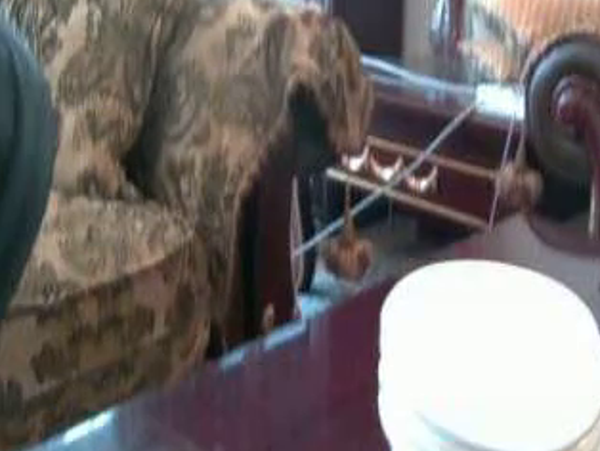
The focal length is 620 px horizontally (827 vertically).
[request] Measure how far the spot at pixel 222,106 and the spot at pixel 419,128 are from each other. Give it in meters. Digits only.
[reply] 0.613
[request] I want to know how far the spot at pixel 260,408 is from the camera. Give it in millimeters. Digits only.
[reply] 384
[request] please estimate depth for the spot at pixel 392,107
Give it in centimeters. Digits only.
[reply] 148.4
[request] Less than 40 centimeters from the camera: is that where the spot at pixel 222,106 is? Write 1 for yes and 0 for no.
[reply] 0
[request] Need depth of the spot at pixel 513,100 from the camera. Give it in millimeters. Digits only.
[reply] 1299
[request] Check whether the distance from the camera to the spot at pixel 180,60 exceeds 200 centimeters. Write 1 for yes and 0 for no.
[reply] 0
